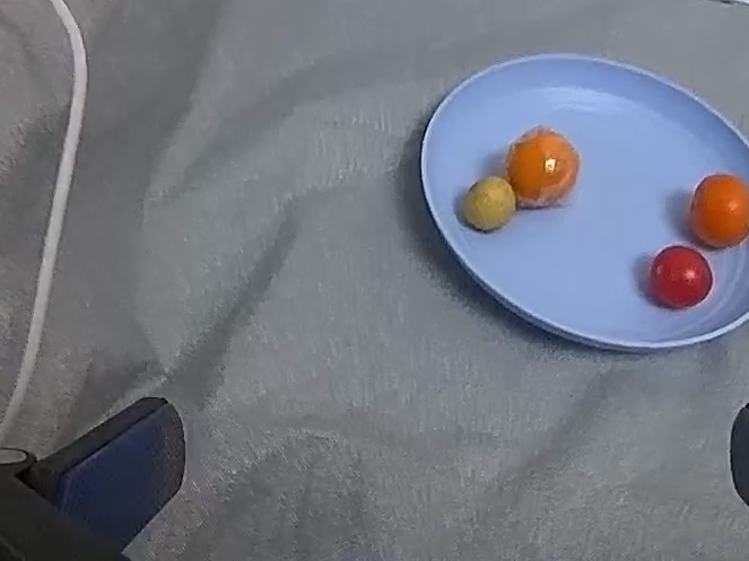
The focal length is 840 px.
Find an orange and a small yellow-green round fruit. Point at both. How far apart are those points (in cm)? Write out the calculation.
Orange: at (540, 166), depth ≈ 41.4 cm
Small yellow-green round fruit: at (489, 201), depth ≈ 40.8 cm
Difference in the image plane ≈ 3.1 cm
Depth difference = 41.4 - 40.8 = 0.6 cm
Distance = sqrt(difference in the image plane^2 + depth difference^2) = sqrt(3.1^2 + 0.6^2) = 3.2 cm
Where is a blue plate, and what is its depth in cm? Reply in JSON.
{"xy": [572, 268], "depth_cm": 41.2}
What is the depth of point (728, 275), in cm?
41.8
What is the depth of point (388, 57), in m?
0.494
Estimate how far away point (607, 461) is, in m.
0.346
